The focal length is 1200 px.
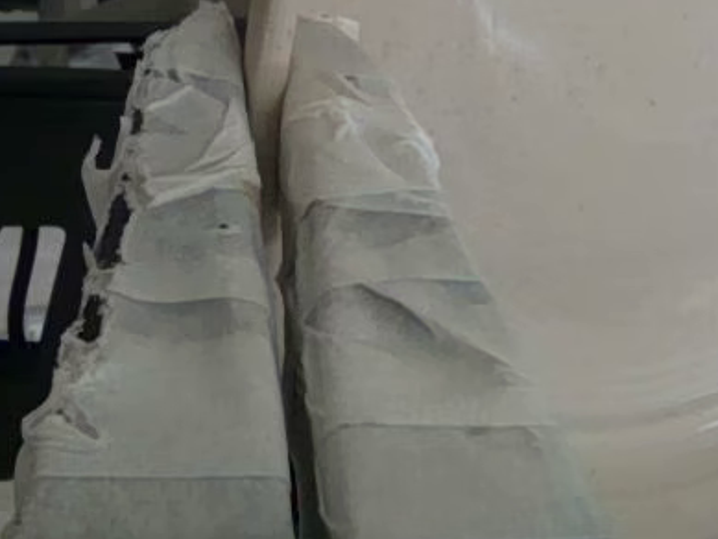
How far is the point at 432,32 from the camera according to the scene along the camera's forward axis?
0.142 metres

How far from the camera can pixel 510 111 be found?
0.158 metres

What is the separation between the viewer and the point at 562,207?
0.173 metres

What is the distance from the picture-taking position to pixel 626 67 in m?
0.166

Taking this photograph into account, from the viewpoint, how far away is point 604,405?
7.58 inches

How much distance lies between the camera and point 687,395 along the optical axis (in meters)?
0.199

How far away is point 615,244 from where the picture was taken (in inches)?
7.18
